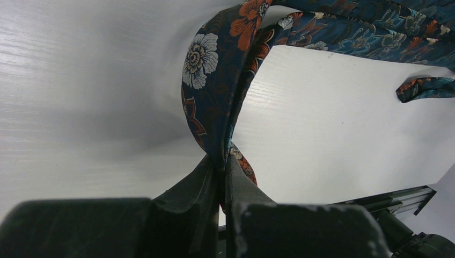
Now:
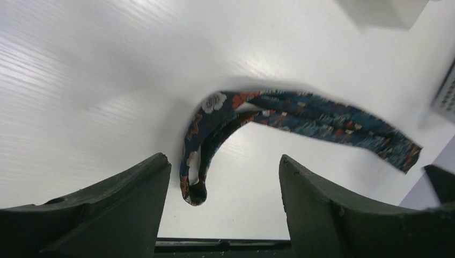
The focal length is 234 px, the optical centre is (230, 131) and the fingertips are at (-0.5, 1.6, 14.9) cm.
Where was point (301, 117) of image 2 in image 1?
[350, 20]
